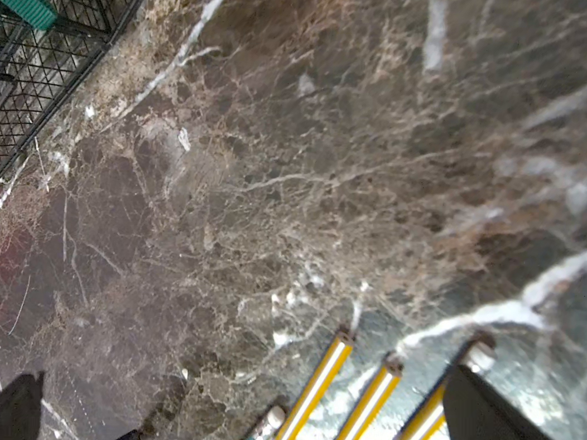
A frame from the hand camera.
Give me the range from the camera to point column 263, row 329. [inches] 7.2 inches
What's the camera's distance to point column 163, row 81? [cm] 18.4 centimetres
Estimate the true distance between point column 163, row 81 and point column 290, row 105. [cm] 7.4 centimetres
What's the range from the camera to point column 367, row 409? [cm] 16.8 centimetres
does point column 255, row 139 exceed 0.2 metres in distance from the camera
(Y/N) N
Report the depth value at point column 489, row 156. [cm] 13.8 centimetres
